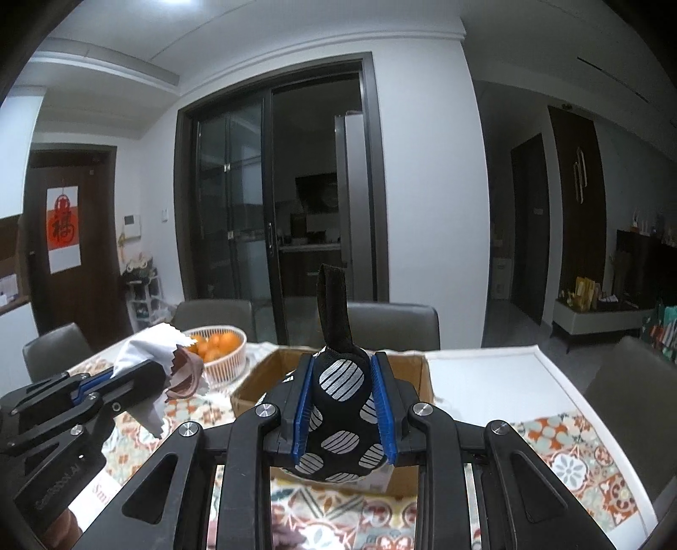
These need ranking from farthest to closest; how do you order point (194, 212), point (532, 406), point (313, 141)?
point (313, 141) > point (194, 212) > point (532, 406)

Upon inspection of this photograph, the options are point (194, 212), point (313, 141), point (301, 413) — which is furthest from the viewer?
point (313, 141)

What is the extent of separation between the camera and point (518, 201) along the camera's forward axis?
8.625 ft

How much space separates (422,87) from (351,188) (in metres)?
0.794

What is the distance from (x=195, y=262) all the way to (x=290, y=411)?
213.6cm

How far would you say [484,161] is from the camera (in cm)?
115.7

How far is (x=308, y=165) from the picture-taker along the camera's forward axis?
333.2cm

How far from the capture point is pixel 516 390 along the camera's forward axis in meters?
0.433

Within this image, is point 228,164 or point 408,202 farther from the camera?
point 228,164

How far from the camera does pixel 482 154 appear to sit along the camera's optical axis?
114.8 centimetres

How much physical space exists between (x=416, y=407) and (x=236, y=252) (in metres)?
1.861

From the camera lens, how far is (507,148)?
2.596m

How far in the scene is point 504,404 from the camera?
0.402m

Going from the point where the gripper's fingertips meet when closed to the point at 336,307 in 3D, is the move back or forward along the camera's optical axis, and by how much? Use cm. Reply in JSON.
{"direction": "back", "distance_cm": 2.8}

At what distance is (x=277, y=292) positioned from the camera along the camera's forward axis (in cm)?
172.4

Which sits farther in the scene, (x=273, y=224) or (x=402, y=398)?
(x=273, y=224)

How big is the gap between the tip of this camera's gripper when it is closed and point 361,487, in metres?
0.251

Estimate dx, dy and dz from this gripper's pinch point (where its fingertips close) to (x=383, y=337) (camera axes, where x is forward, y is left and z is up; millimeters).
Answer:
(578, -111, -90)

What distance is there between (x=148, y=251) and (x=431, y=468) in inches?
98.01

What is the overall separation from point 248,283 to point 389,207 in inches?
43.49

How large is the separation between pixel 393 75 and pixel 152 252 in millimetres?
2253

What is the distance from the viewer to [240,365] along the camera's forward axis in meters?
0.585

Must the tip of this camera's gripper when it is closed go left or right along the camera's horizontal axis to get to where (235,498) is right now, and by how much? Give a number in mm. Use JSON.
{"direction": "left", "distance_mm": 26}

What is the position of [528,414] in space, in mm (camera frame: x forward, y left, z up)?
(355, -347, -230)

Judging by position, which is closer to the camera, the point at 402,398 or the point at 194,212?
the point at 402,398

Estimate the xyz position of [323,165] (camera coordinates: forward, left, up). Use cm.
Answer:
(329.4, 26.1, 172.9)

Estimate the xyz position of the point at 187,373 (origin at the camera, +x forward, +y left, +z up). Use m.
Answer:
(0.124, 0.088, -0.047)
